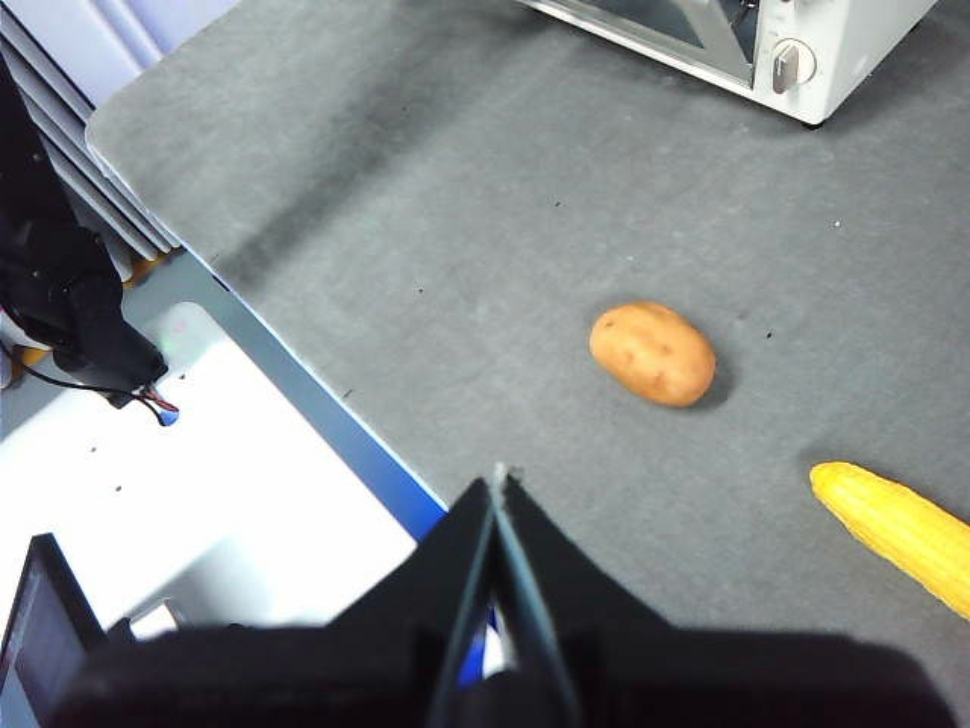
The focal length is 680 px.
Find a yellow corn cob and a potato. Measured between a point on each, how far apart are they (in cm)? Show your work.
Yellow corn cob: at (911, 531), depth ≈ 38.6 cm
Potato: at (641, 340), depth ≈ 46.5 cm
Offset in the image plane ≈ 17.4 cm
Depth offset = 46.5 - 38.6 = 7.9 cm
Straight-line distance = sqrt(offset in the image plane^2 + depth offset^2) = sqrt(17.4^2 + 7.9^2) = 19.1 cm
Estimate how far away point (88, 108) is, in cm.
141.2
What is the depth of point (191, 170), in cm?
72.4
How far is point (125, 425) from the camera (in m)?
0.578
